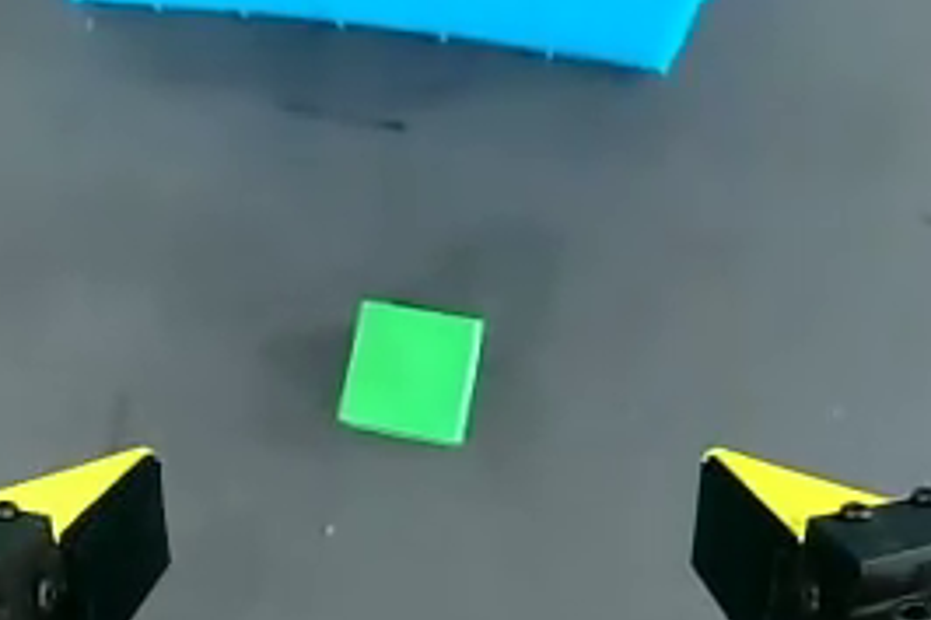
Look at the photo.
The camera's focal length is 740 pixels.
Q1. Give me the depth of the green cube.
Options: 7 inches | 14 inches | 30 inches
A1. 7 inches

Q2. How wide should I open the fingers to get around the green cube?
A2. 1 inch

